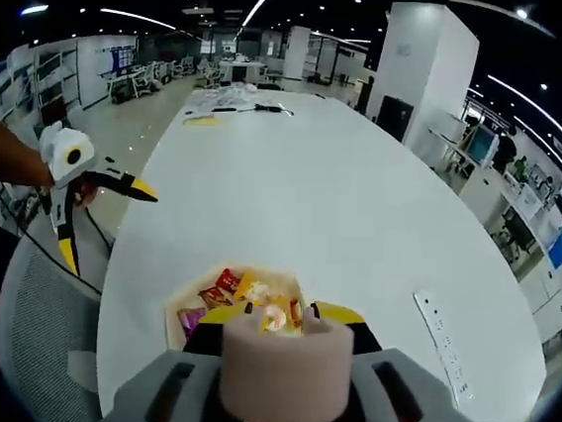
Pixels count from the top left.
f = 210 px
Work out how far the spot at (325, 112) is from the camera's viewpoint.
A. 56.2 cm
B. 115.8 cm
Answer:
B
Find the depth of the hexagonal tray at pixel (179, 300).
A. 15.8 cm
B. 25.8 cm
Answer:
B
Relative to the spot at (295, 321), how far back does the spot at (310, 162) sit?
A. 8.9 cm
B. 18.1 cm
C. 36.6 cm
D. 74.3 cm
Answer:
C
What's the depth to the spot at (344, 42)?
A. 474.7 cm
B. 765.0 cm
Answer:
A
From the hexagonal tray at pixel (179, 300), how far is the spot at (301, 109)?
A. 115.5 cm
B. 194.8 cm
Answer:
A
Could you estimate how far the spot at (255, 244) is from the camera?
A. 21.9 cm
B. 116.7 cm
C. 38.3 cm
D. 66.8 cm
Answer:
C
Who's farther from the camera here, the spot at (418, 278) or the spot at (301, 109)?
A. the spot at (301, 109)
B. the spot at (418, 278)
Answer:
A
